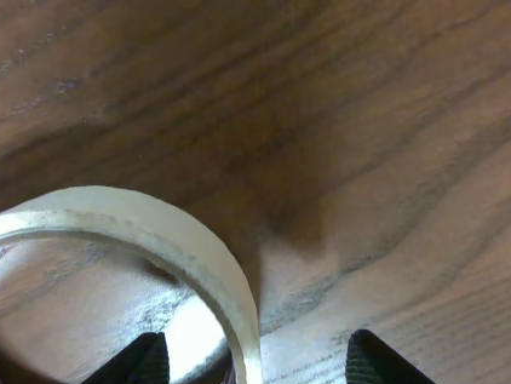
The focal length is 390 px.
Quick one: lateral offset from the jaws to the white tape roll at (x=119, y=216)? left 2.9 cm
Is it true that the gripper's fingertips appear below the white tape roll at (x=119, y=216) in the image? yes
